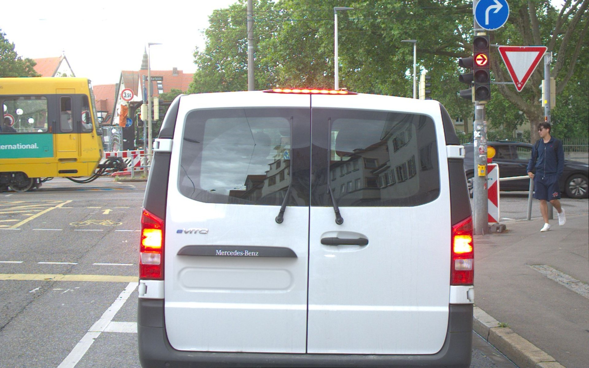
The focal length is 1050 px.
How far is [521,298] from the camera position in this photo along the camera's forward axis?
34.4 feet

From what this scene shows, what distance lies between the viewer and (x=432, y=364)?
5.49 metres

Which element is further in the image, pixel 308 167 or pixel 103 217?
pixel 103 217

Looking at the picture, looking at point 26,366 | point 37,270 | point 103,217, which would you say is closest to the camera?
point 26,366

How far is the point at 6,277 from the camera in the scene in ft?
39.7

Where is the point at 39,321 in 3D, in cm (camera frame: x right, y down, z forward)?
(-223, 124, 925)

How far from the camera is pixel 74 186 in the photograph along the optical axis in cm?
3393

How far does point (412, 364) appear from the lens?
5.48 meters

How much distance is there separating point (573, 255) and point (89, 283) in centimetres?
682

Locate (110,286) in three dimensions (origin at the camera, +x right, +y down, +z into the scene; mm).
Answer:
(-1992, 1163, 11526)

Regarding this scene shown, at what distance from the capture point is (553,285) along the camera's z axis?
456 inches

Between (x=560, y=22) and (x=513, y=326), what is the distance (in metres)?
45.5

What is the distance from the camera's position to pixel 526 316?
370 inches

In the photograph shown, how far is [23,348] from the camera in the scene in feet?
26.4

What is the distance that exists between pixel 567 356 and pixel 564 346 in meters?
0.45

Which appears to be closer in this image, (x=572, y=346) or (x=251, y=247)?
(x=251, y=247)

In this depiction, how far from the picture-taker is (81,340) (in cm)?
856

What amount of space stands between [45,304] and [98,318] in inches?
39.2

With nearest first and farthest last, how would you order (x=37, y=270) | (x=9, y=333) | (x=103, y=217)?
(x=9, y=333), (x=37, y=270), (x=103, y=217)

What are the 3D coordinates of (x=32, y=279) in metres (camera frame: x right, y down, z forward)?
(-2.95, 1.12, 11.91)

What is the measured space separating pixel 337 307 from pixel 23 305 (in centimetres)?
564

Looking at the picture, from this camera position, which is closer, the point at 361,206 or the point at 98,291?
the point at 361,206

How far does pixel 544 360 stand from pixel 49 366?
11.6ft
